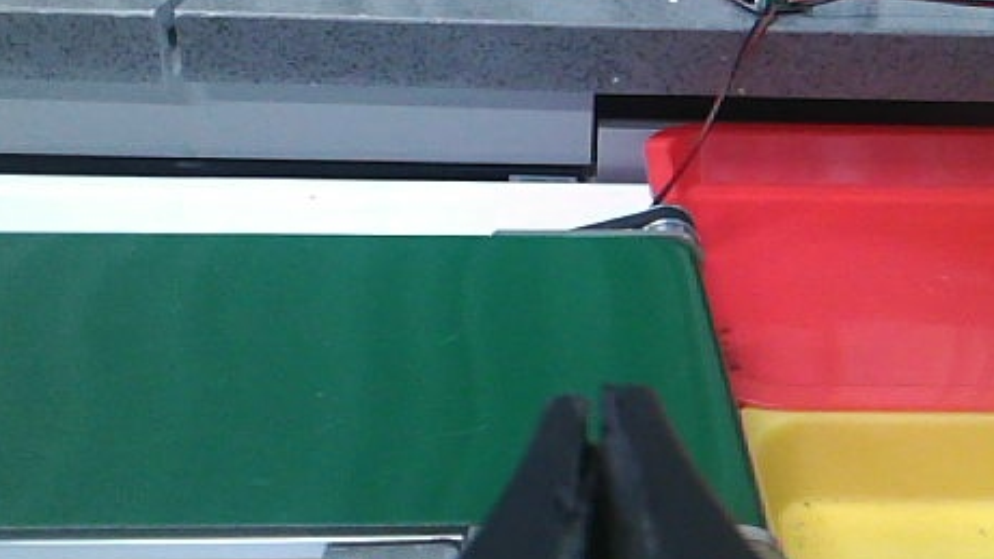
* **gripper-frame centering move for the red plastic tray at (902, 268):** 14.8 centimeters to the right, 15.2 centimeters down.
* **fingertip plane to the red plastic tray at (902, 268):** 37.9 centimeters.
